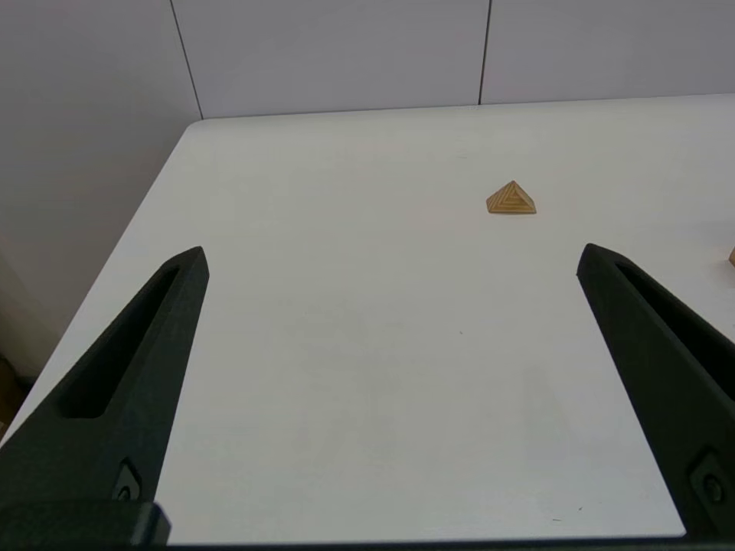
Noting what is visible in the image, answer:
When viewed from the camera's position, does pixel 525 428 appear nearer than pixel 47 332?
Yes

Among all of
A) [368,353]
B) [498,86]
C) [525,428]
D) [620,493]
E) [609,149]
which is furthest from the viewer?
[498,86]

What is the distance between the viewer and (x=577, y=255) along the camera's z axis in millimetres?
447

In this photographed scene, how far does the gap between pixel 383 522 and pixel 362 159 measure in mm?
425

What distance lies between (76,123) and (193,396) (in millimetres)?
565

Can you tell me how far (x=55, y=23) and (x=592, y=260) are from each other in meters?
0.74

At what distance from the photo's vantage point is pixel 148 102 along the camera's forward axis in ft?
2.28

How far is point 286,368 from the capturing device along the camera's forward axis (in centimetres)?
36.1

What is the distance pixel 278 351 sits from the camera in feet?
1.23

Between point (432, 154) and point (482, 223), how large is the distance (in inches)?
5.93

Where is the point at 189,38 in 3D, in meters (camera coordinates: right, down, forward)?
(-0.230, -0.306, 0.636)

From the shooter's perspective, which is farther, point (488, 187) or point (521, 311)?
point (488, 187)

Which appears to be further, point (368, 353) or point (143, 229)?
point (143, 229)

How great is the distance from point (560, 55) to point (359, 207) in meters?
0.38

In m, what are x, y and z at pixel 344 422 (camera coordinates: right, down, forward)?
(-0.015, 0.097, 0.326)

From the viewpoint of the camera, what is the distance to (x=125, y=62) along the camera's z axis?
2.154 ft

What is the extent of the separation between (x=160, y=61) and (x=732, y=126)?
746 mm

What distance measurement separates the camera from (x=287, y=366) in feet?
1.19

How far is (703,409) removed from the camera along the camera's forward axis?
0.08 metres

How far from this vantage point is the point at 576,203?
1.669ft

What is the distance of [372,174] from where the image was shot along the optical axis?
1.871 ft

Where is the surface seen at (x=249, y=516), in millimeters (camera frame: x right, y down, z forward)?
(-68, 139, 281)

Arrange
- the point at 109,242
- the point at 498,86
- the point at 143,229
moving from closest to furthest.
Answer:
the point at 143,229, the point at 498,86, the point at 109,242
